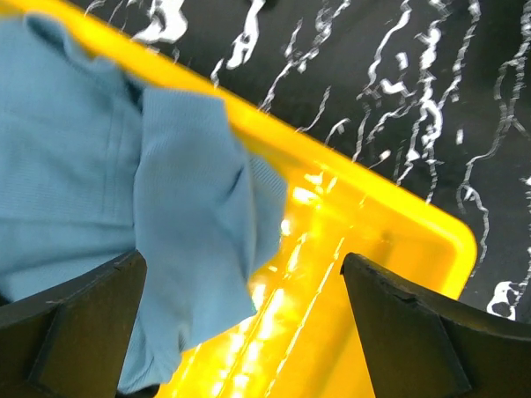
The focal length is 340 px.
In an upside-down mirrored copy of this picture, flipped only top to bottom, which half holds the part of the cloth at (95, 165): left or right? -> left
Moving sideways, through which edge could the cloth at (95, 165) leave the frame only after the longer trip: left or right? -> right
